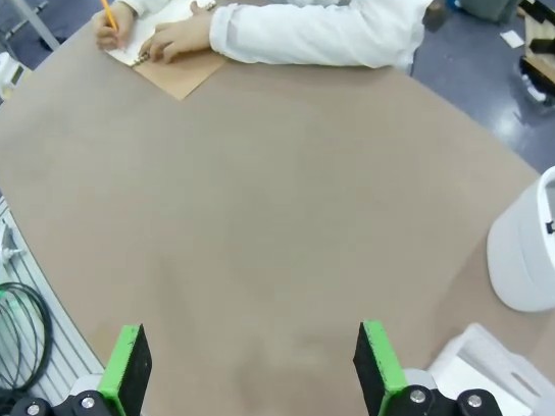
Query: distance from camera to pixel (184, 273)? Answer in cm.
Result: 45 cm
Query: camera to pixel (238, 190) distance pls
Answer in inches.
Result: 19 in
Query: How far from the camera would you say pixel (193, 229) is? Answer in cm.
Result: 47 cm
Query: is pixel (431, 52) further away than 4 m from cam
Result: No
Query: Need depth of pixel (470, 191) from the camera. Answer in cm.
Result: 45 cm
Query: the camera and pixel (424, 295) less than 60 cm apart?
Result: Yes
